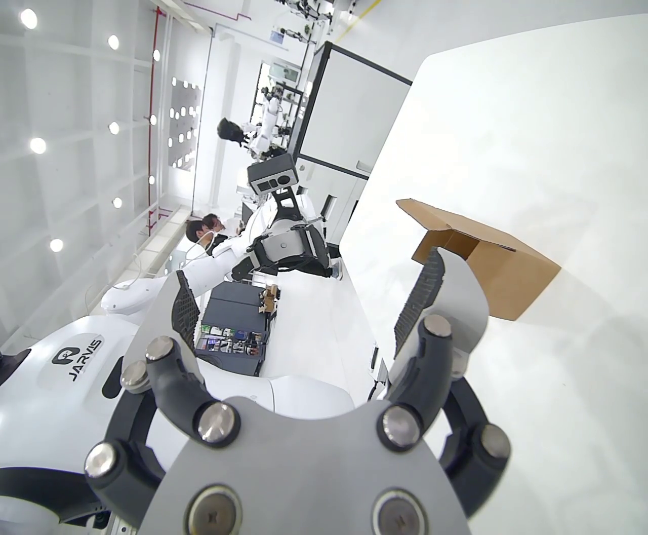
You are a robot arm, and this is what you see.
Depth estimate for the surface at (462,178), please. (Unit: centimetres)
40.6 centimetres.

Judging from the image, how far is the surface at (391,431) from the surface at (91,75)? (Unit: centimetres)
My estimate is 592.8 centimetres.

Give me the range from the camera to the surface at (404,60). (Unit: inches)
Looks like 80.1 inches.

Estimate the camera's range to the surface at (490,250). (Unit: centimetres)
22.6 centimetres from the camera.

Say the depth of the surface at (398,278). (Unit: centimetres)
Estimated at 52.3 centimetres.

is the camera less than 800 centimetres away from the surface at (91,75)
yes

